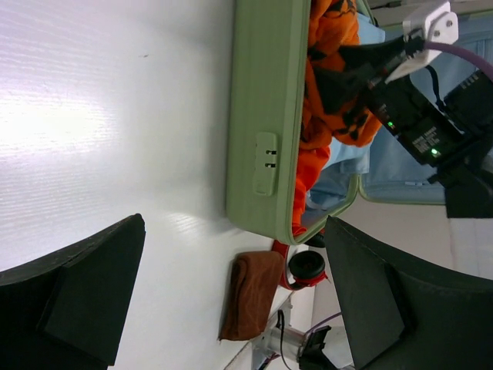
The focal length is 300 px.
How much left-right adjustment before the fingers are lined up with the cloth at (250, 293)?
right by 1.0 cm
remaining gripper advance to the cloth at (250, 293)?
11.7 cm
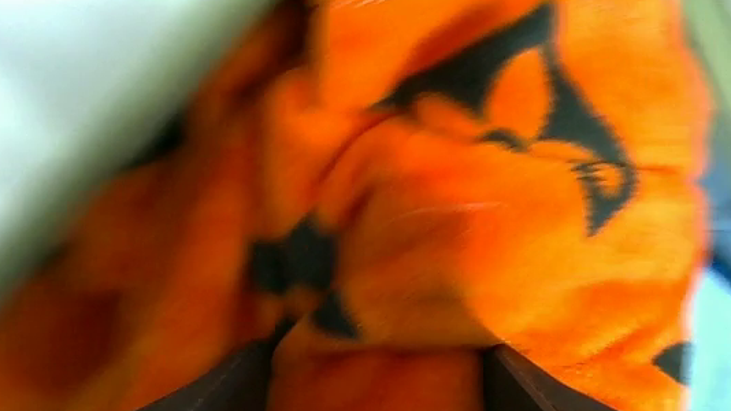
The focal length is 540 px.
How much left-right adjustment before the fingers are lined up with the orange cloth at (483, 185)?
right by 2.5 cm
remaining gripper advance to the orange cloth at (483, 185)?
1.3 cm
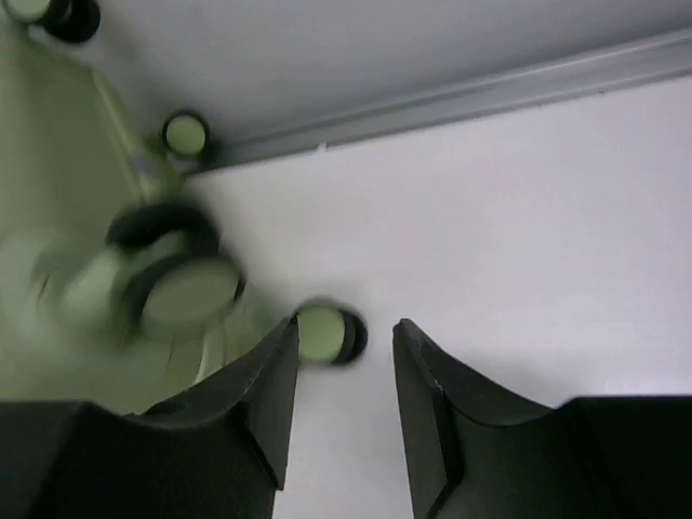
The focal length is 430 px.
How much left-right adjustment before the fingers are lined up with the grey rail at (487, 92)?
right by 13.3 cm
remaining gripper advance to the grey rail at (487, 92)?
30.8 cm
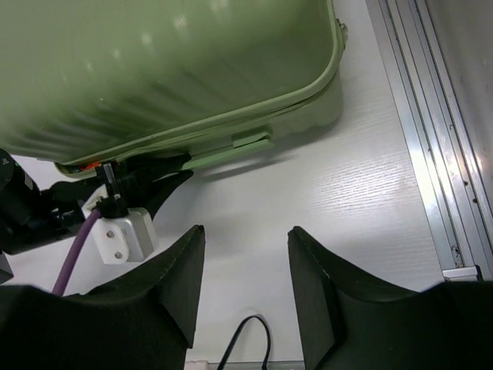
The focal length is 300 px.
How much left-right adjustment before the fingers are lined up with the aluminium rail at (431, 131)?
right by 21.5 cm
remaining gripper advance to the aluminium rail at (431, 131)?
19.8 cm
